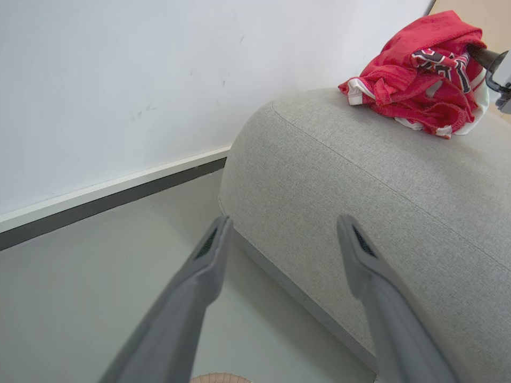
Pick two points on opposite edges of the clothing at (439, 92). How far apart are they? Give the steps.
Actual size ≈ 18.6 cm
Endpoints: (390, 39), (471, 128)
Size in the image = √((471 - 390)² + (128 - 39)²) = 120 px
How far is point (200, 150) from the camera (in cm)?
67.4
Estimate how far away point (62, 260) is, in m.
0.445
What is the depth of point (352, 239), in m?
0.090
